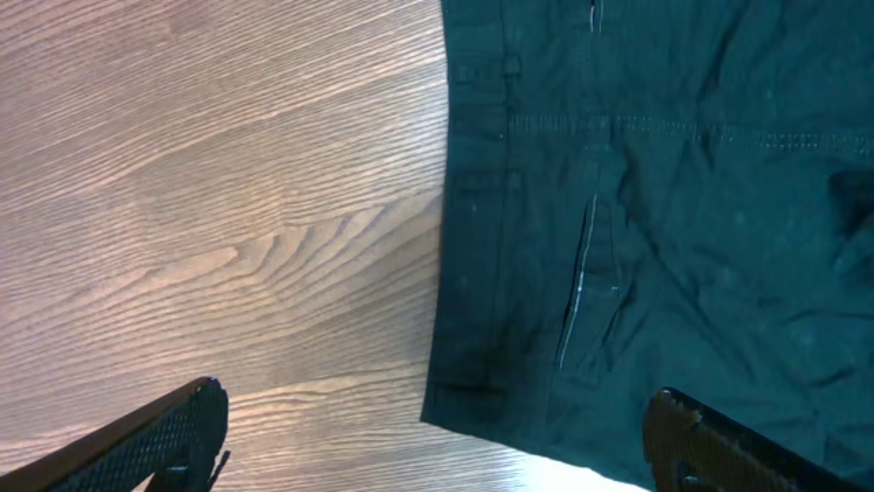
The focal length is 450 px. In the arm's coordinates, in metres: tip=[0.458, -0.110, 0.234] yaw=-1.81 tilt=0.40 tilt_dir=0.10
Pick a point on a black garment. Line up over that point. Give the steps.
Black garment: at (660, 205)
Spot straight below the gripper: (482, 267)
Gap right in the picture ≈ 0.122 m
Gap up in the picture ≈ 0.046 m
Picture right, in the arm's axes = (cos(yaw), sin(yaw)) = (cos(-1.81), sin(-1.81)) = (-0.237, -0.972)
Picture up, in the arm's axes = (-sin(yaw), cos(yaw)) = (0.972, -0.237)
Move = gap right × picture right + gap up × picture up = 0.122 × (-0.237, -0.972) + 0.046 × (0.972, -0.237) = (0.016, -0.129) m
New position = tip + move = (0.458, -0.110) + (0.016, -0.129) = (0.474, -0.239) m
Length of the move = √(0.016² + (-0.129)²) = 0.130 m
Lined up before moving (within 0.02 m)? 0.130 ≥ 0.02, so no
